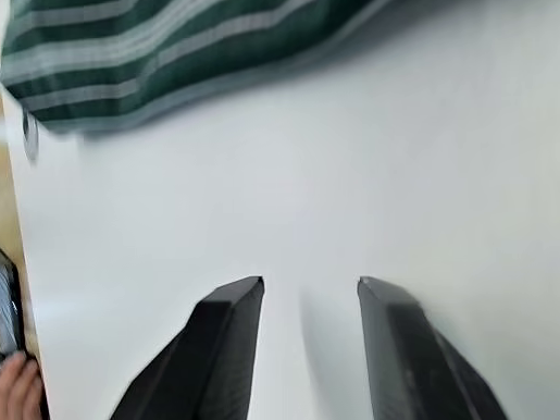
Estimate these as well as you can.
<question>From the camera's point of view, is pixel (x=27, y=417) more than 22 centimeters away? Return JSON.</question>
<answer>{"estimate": true}</answer>
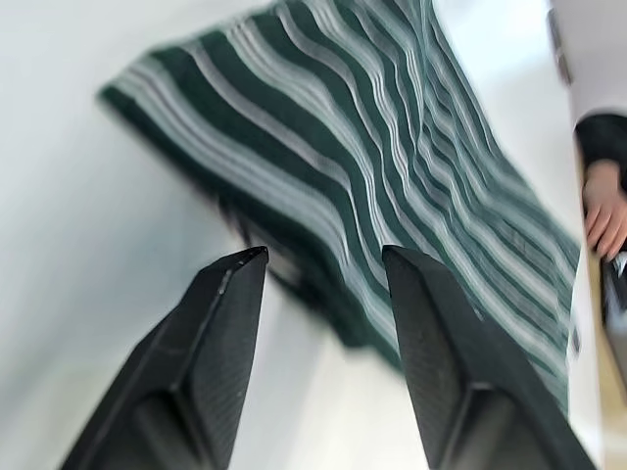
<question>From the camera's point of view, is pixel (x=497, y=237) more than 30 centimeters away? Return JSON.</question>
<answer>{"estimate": false}</answer>
